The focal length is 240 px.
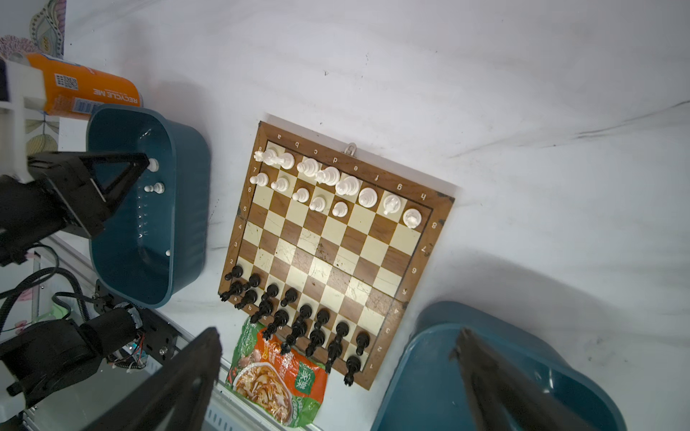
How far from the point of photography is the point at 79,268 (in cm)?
46.3

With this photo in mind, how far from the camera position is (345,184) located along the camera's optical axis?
26.7 centimetres

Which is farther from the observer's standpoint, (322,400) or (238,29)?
(322,400)

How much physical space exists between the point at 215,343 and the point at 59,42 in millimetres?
674

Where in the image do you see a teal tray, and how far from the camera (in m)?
(191, 209), 0.320 m

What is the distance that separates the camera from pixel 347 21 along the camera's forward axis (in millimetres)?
267

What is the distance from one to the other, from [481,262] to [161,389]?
27.3 cm

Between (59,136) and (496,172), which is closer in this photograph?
(496,172)

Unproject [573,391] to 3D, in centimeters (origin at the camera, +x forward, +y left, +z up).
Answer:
(21.9, -21.4, -16.0)

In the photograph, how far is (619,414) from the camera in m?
0.176

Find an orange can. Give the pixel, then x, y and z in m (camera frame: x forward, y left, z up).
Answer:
[94, 94], at (0.314, 0.316, 0.133)

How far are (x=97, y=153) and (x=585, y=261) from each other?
0.492 metres

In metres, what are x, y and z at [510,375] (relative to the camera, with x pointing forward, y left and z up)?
(0.068, -0.049, -0.045)

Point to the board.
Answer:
[327, 257]

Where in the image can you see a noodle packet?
(275, 376)

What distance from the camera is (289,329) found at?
1.037 ft

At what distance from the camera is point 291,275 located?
1.012ft

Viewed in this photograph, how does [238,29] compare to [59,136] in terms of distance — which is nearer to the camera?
[238,29]

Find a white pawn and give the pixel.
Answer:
[153,164]

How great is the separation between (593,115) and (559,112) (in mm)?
25

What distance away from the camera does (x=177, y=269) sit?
1.030ft

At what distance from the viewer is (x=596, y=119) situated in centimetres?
21.1
